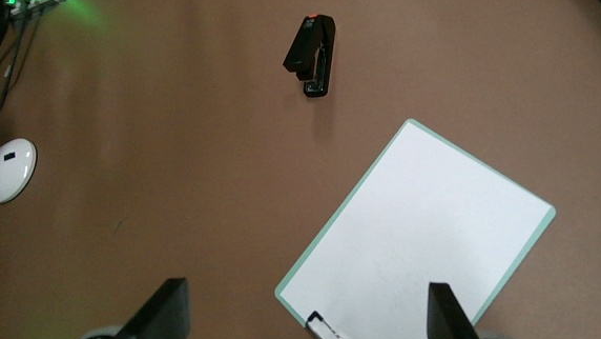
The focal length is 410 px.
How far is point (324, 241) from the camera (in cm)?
56.0
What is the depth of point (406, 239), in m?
0.521
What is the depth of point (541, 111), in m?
0.521
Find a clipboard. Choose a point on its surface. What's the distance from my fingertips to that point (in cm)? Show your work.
Where the fingertips would meet: pixel (311, 291), depth ≈ 16.4 cm
Clipboard: pixel (431, 215), depth ≈ 52.1 cm
Forward = object depth − fingertip depth = 52.1 − 16.4 = 35.7 cm
Right of the fingertips ≈ 12.9 cm
Down from the fingertips ≈ 3.3 cm
Total distance = √(forward² + right² + down²) = √(35.7² + 12.9² + 3.3²) = 38.1 cm
